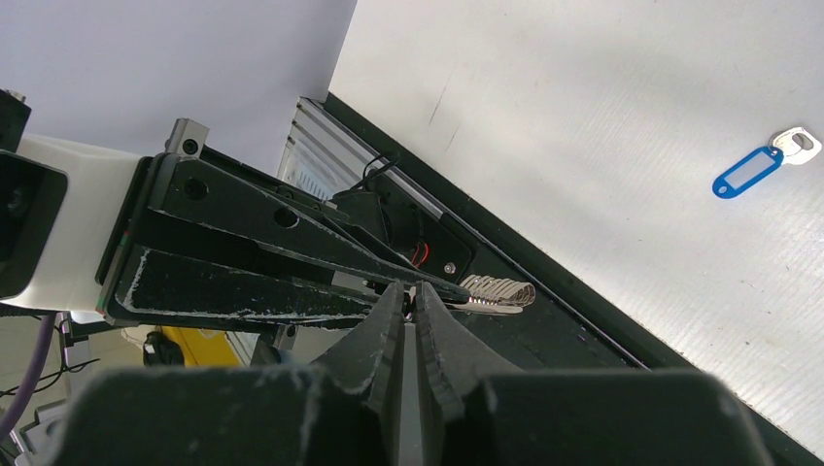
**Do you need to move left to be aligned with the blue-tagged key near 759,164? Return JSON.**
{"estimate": false}

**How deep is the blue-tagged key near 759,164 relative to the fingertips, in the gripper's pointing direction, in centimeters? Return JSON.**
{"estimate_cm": 15.9}

